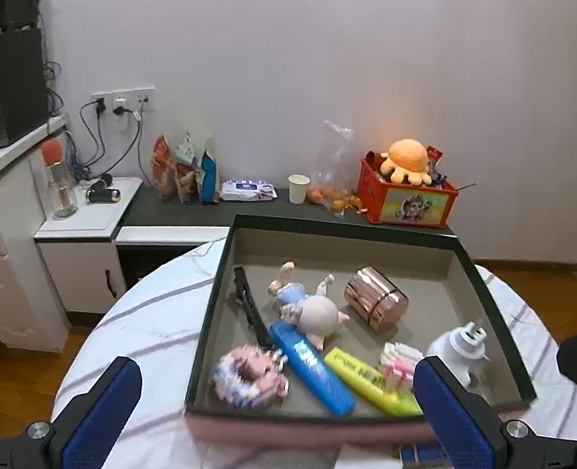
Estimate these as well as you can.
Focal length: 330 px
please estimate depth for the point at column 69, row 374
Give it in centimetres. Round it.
Its depth is about 24 cm.
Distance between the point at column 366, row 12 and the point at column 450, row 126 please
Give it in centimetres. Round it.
Roughly 56 cm in a straight line.
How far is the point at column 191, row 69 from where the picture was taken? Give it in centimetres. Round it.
About 100 cm from the camera.
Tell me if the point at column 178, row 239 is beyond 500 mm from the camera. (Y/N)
Y.
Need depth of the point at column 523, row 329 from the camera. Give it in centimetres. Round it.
About 33 cm.
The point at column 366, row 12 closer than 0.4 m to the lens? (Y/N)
N.
